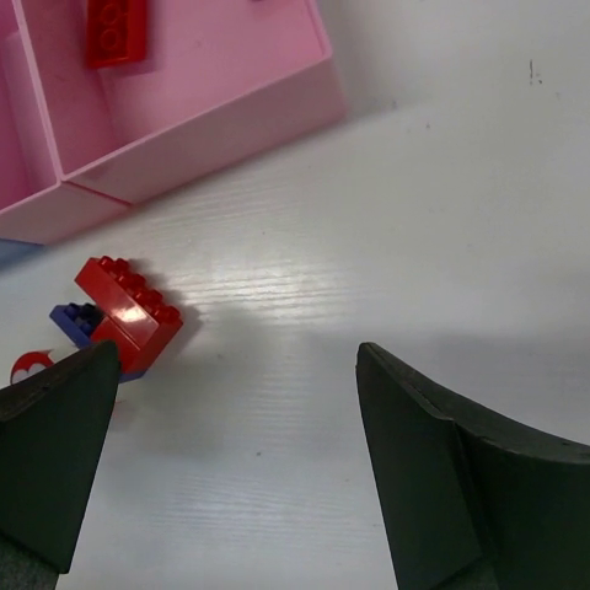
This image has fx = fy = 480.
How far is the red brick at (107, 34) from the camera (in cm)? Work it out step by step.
Actual size ≈ 3.8 cm
Opposite edges: (86, 34), (146, 34)
Size in pixels = 146 - 86 = 60 px
Distance = focal length * actual size / size in pixels = 480 * 3.8 / 60 = 30.4 cm
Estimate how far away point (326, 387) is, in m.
0.278
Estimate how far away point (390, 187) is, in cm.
27.0
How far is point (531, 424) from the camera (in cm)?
24.6
